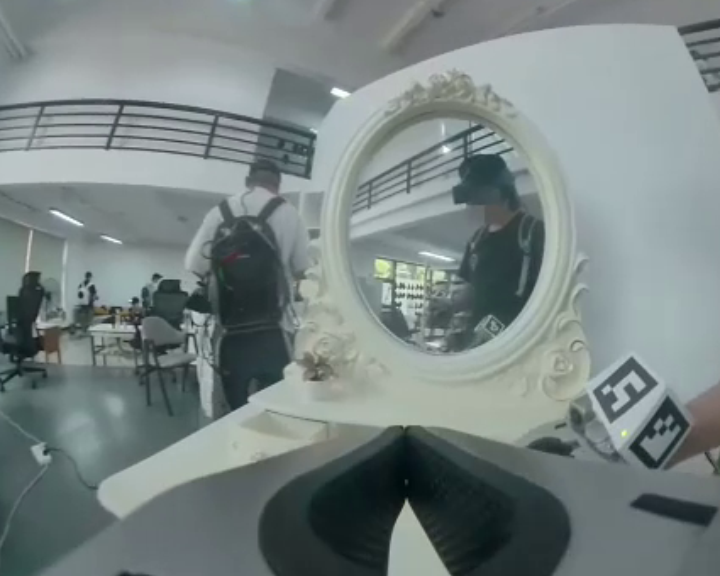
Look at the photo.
Operator: Tell me the depth offset from the spot at [422, 310] to the spot at [236, 117]. In centimeters, please.
Robot: 283.7 centimetres.
Operator: Compute the depth of the spot at [603, 222] in camera coordinates. In centimeters, please.
Robot: 52.6 centimetres.
Operator: How far is it from the spot at [603, 222] over to the spot at [297, 126], in centimeters?
Robot: 457.3 centimetres.
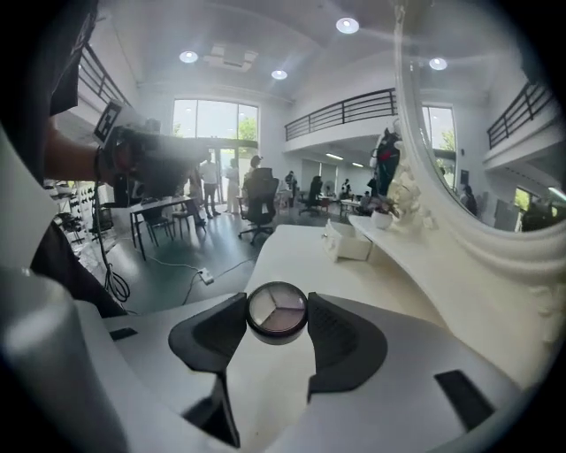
Operator: Tell me the depth offset from the spot at [263, 308] to the spot at [255, 349]. In centimeters, please.
Robot: 3.9 centimetres.
Operator: Compute the depth of the flower pot seen at [382, 218] in camera coordinates. In centimeters, please.
Robot: 32.8 centimetres.
Operator: How far is it from the flower pot seen at [382, 218] over to the small white box seen at [349, 241], in centimeters?
Robot: 12.1 centimetres.
